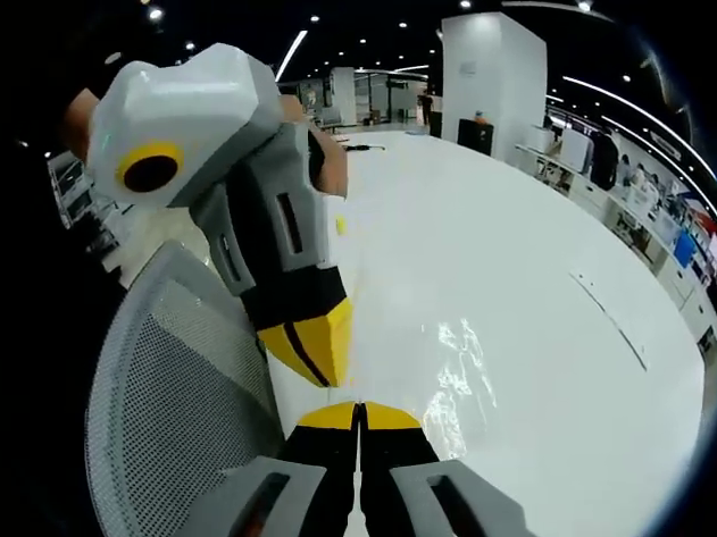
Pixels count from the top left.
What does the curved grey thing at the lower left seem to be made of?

It seems to be made of a mesh material with many tiny holes.

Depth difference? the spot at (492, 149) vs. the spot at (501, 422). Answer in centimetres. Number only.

196.7

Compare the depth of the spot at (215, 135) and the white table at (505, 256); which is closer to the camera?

spot at (215, 135)

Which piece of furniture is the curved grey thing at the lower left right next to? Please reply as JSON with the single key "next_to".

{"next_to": "white table"}

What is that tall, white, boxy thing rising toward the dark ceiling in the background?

a pillar

